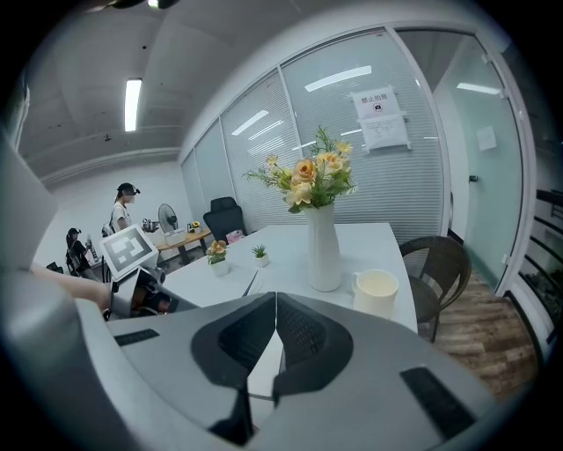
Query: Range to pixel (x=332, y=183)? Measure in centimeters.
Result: 20.3
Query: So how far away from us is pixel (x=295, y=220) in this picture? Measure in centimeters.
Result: 133.1
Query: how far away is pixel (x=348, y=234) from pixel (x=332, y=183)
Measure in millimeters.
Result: 562
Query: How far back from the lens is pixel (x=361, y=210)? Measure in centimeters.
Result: 94.0
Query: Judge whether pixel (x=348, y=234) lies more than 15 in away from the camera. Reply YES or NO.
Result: YES
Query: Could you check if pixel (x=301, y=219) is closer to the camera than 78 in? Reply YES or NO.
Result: YES
